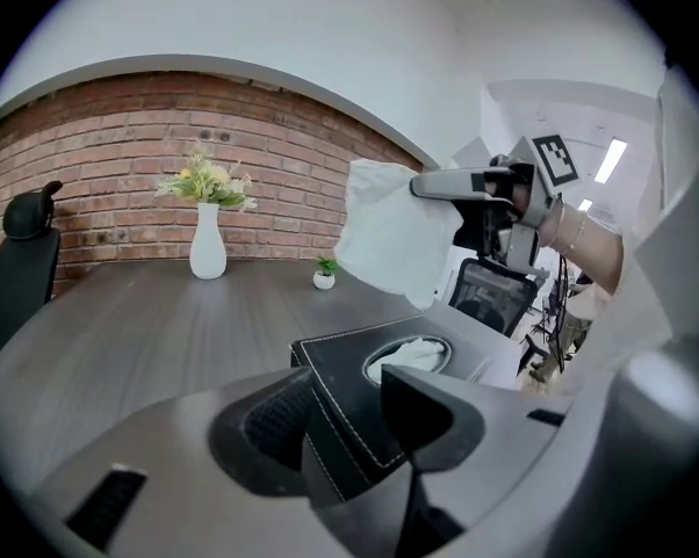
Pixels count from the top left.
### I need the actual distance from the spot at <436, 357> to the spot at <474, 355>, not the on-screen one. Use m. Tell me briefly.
I get 0.062 m.

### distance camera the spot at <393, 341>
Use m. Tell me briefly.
The spot at <393, 341> sits about 0.175 m away.

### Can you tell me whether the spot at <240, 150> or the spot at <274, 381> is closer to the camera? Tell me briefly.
That would be the spot at <274, 381>.

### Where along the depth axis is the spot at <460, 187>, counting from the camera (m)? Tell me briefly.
Roughly 0.154 m.

